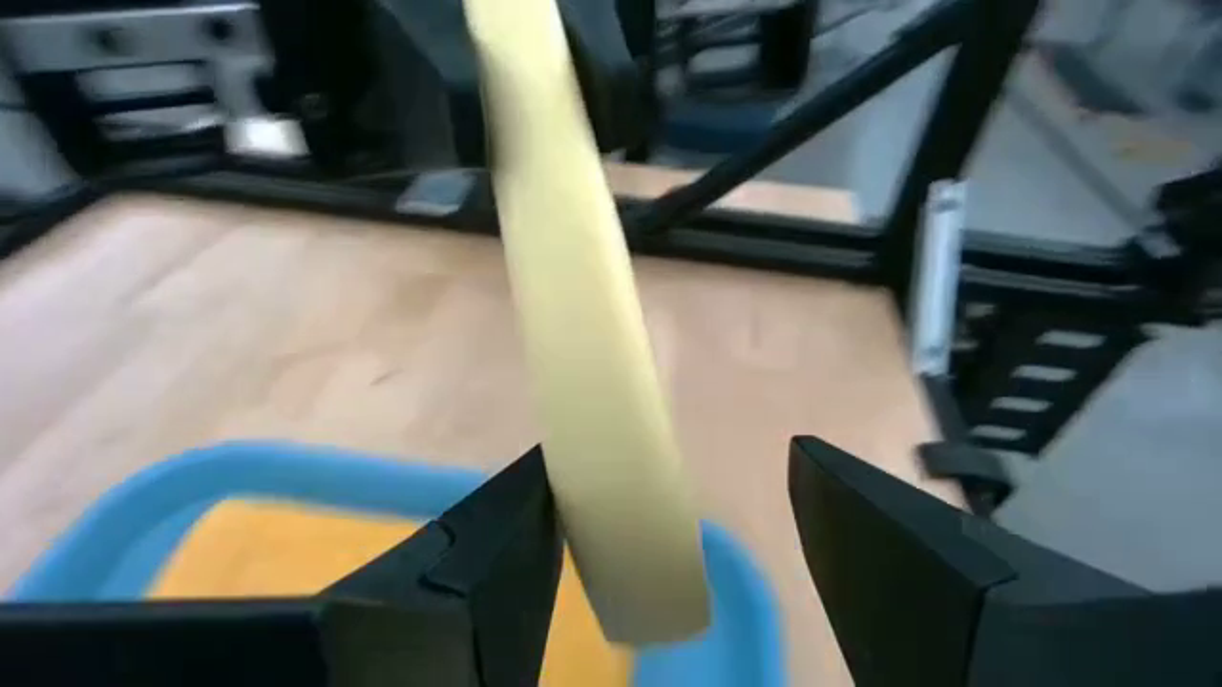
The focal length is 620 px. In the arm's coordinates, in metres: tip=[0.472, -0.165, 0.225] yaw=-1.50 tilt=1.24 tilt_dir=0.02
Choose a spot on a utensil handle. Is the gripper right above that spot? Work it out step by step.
Utensil handle: pixel (581, 363)
Where the gripper would land: below the picture
Error right in the picture ≈ -0.018 m
Error up in the picture ≈ -0.007 m (measured parallel to the ground, though from here the point appears above the landing spot)
Picture right, in the arm's axes = (cos(yaw), sin(yaw)) = (cos(-1.50), sin(-1.50)) = (0.071, -0.997)
Picture up, in the arm's axes = (-sin(yaw), cos(yaw)) = (0.997, 0.071)
Move = error right × picture right + error up × picture up = -0.018 × (0.071, -0.997) + (-0.007) × (0.997, 0.071) = (-0.008, 0.017) m
New position = tip + move = (0.472, -0.165) + (-0.008, 0.017) = (0.464, -0.148) m
Distance to move = √((-0.008)² + 0.017²) = 0.019 m
Lined up (within 0.02 m)? 0.019 < 0.02, so yes
